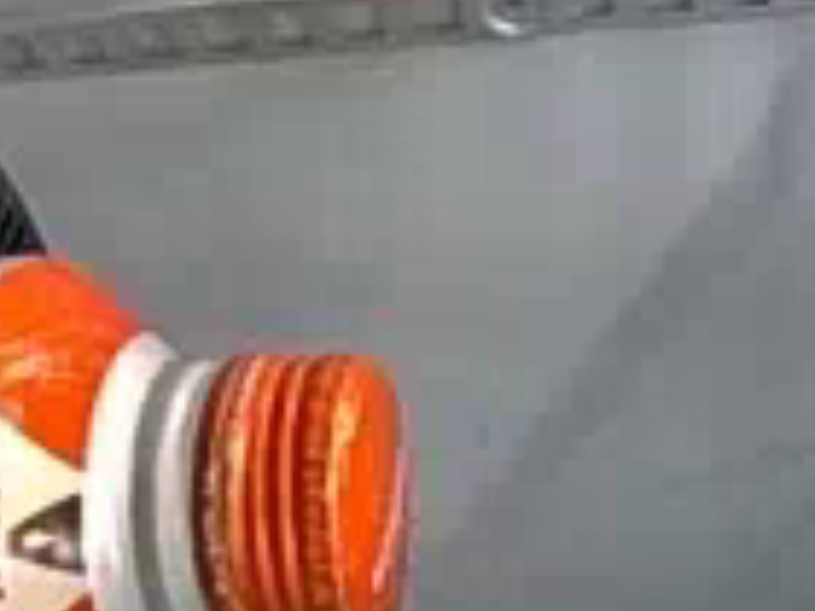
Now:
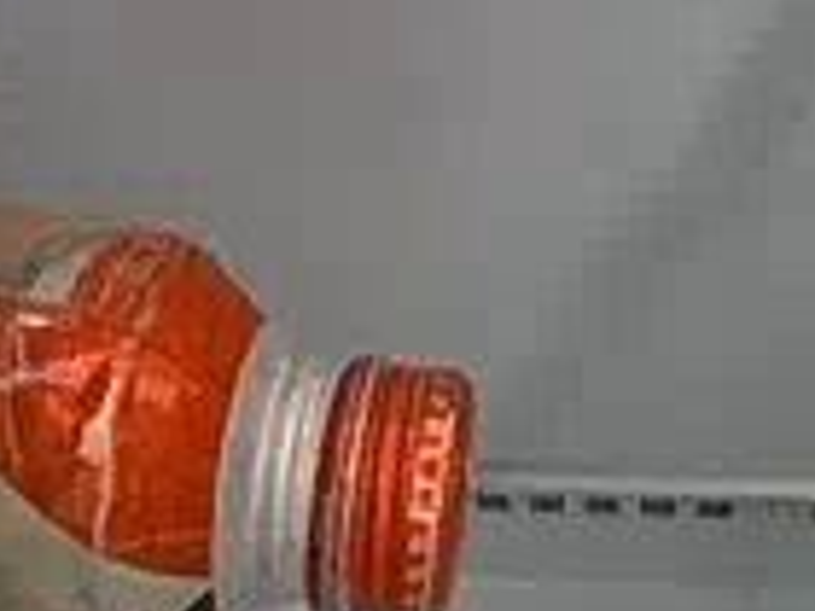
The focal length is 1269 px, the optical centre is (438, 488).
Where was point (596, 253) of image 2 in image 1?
[457, 533]
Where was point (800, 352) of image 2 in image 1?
[596, 580]
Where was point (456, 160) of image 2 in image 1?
hidden
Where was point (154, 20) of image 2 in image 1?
hidden
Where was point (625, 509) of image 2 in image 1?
out of view
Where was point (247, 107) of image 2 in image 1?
hidden
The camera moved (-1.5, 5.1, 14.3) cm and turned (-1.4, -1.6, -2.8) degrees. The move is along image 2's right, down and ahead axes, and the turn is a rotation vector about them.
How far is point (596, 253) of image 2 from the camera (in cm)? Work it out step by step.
Match in image 1: (457, 533)
Lens distortion: small
With the camera's turn undone = (457, 533) rotated by (1.4, 1.6, 2.8) degrees = (491, 504)
Parallax in y = 504 - 253 = 251 px
Pixels from centre = 504 - 488 = 16 px
Depth = (focal length * move down - pixels from centre * move ahead) / parallax = (1269 * 5.1 - 16 * 14.3) / 251 = (6471.9 - 228.8) / 251 = 6243.1 / 251 = 24.9 cm
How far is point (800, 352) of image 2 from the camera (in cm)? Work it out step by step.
Match in image 1: (596, 580)
Lens distortion: small
With the camera's turn undone = (596, 580) rotated by (1.4, 1.6, 2.8) degrees = (628, 558)
Parallax in y = 558 - 352 = 206 px
Pixels from centre = 558 - 488 = 70 px
Depth = (focal length * move down - pixels from centre * move ahead) / parallax = (1269 * 5.1 - 70 * 14.3) / 206 = (6471.9 - 1001) / 206 = 5470.9 / 206 = 26.6 cm
